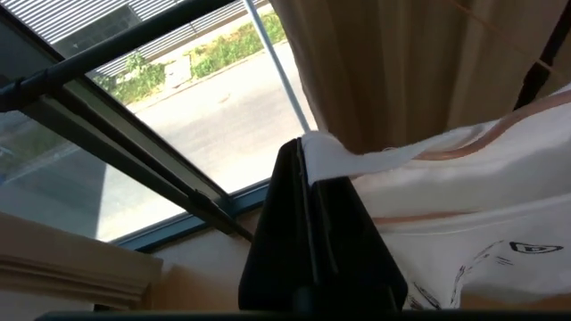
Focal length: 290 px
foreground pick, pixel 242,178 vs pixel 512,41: Pixel 512,41
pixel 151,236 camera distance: 1.59 m
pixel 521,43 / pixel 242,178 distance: 1.17 m
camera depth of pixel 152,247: 1.61 m
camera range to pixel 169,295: 1.46 m
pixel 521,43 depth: 0.75 m
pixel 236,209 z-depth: 1.53 m
